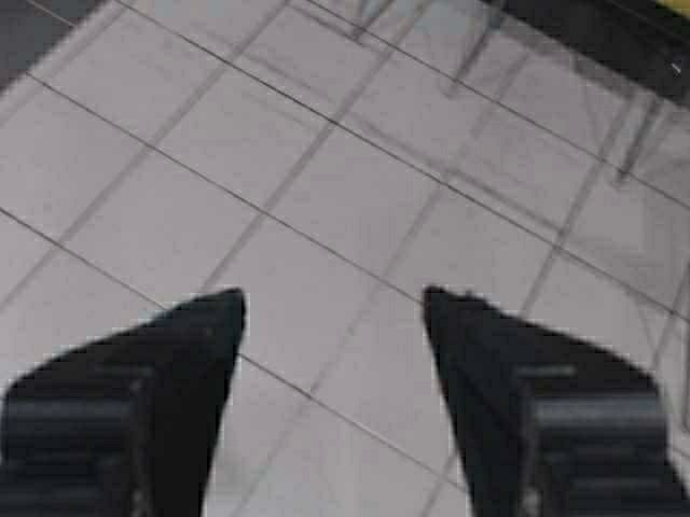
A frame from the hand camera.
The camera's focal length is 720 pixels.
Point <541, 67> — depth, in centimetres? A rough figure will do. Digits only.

171

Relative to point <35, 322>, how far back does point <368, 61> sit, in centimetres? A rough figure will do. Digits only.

34

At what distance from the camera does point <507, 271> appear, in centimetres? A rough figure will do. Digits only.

148

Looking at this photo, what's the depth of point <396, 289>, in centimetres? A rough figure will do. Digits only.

142

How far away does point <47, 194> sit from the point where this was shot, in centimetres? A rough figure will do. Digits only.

138

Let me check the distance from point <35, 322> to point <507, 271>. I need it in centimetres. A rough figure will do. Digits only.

92

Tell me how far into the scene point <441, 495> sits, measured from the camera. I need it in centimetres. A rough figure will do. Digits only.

128

